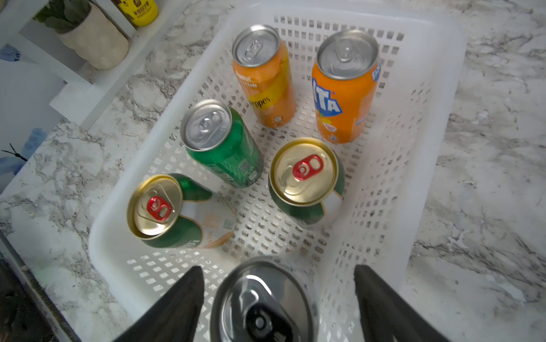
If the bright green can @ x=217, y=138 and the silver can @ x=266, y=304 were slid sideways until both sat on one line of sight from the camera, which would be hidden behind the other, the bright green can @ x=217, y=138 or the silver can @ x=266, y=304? The bright green can.
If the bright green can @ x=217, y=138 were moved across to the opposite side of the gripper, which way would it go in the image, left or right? Right.
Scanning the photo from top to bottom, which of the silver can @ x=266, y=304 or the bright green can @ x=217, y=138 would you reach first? The bright green can.
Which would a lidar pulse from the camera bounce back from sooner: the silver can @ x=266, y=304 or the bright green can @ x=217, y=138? The silver can.
